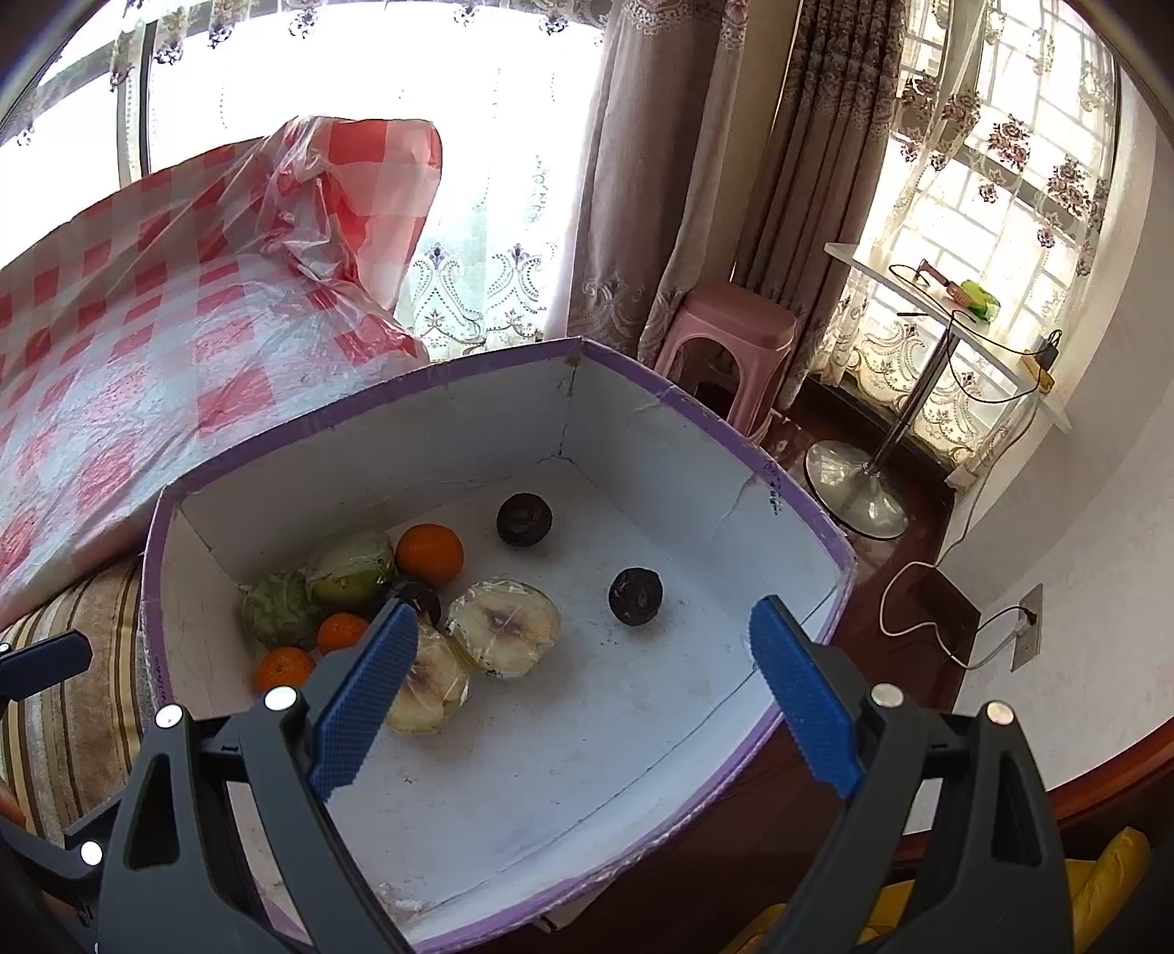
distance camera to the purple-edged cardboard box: 22 cm
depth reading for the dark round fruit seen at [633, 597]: 28 cm
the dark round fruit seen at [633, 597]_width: 4 cm
